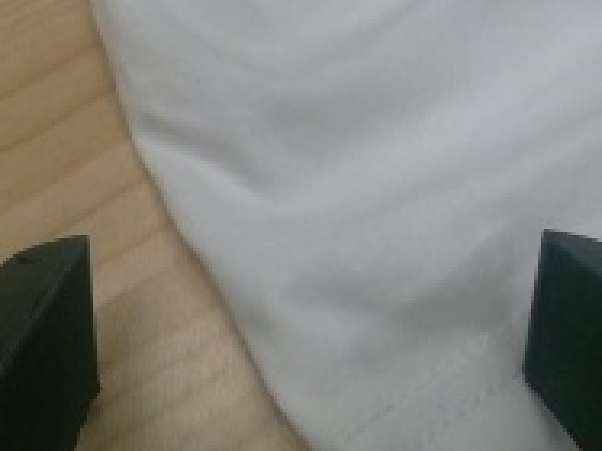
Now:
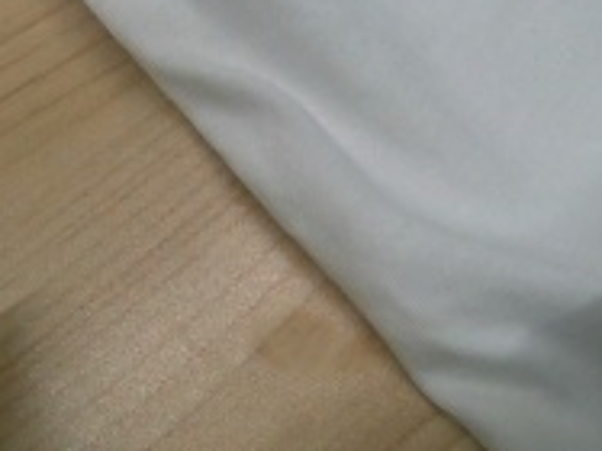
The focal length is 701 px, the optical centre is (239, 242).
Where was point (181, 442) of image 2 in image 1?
out of view
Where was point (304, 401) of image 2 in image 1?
out of view
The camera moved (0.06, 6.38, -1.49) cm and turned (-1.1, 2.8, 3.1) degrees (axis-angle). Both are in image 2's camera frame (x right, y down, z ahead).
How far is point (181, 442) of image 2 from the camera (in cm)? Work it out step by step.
Same point in image 1: out of view, so can't triangulate
Depth ≈ 9.8 cm
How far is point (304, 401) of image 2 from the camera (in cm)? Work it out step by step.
Same point in image 1: out of view, so can't triangulate
Depth ≈ 10.0 cm
